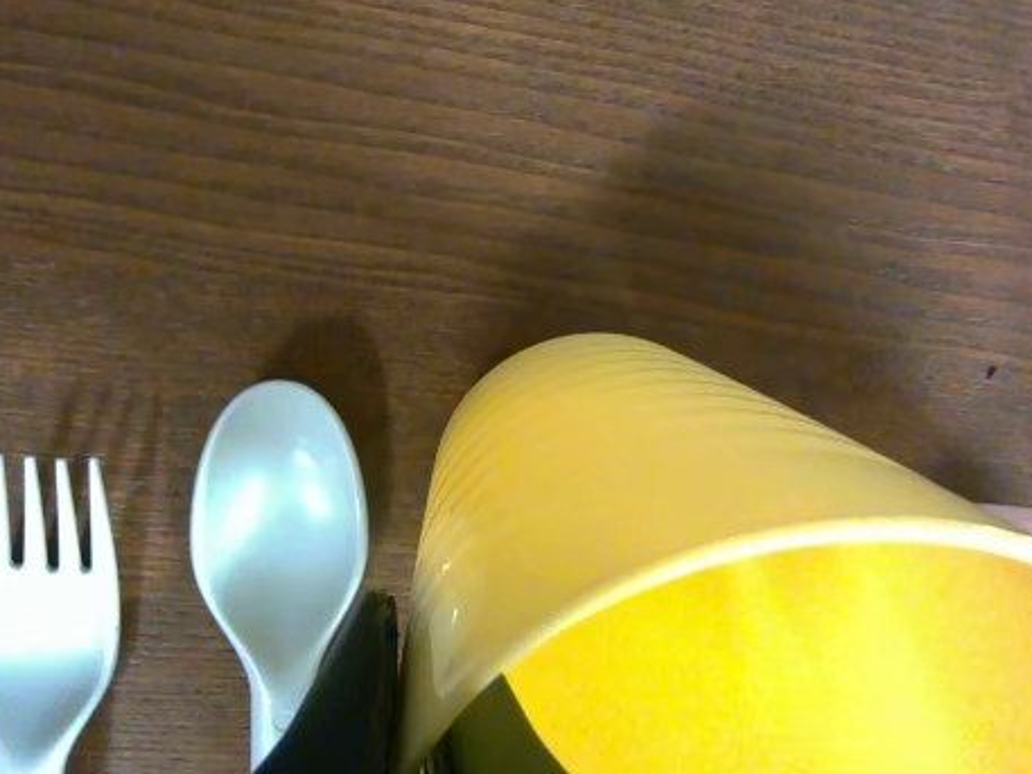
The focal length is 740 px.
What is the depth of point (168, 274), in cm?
14.3
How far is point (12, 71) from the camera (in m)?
0.14
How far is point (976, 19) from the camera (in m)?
0.17
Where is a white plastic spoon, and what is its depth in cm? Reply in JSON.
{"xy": [276, 506], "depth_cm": 13.8}
